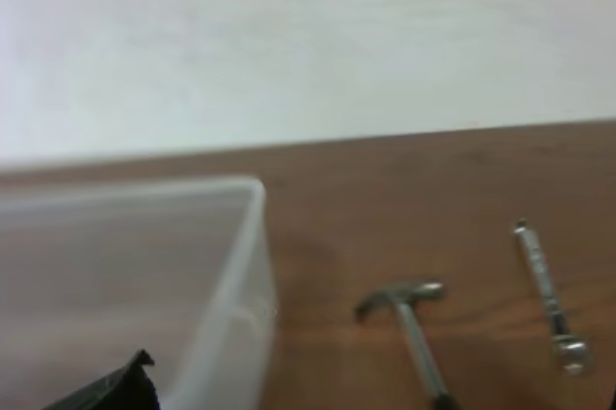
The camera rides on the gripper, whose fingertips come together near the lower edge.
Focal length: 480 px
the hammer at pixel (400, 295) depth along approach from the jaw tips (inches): 9.2
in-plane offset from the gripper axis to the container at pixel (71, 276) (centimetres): 23.2 left and 10.8 down
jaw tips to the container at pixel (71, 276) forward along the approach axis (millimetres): 234
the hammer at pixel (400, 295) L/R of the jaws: right
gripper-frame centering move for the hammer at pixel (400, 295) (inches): 0.5 right and 4.8 down
